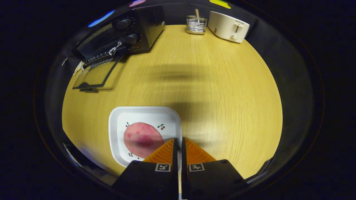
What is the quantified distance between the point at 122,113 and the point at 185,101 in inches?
5.40

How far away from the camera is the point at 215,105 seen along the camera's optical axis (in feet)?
0.53

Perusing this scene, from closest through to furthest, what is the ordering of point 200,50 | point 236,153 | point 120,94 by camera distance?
1. point 236,153
2. point 120,94
3. point 200,50

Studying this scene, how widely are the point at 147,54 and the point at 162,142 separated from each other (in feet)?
0.93

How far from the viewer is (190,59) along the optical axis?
21.4 centimetres

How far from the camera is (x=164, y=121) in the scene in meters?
0.15

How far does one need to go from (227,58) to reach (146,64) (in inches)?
9.60

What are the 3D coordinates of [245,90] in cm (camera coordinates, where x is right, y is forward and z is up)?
(15.7, 17.5, 3.2)

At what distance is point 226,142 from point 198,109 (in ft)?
0.30

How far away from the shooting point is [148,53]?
0.24 m

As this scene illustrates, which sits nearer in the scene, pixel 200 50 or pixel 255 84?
pixel 255 84

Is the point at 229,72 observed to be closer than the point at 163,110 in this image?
No

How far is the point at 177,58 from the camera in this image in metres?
0.22

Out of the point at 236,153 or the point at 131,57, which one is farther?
the point at 131,57

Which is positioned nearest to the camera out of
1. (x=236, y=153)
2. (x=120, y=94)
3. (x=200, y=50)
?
(x=236, y=153)

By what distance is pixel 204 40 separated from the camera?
0.885 ft

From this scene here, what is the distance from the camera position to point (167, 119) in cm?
15.5

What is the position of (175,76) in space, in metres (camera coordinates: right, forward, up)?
(-0.011, 0.191, 0.063)

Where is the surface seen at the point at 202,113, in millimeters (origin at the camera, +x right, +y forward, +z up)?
(39, 157, -25)

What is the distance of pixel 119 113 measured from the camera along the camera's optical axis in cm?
15.9

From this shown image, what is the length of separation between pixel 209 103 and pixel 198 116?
35 millimetres

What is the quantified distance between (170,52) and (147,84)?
141mm

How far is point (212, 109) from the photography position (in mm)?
158
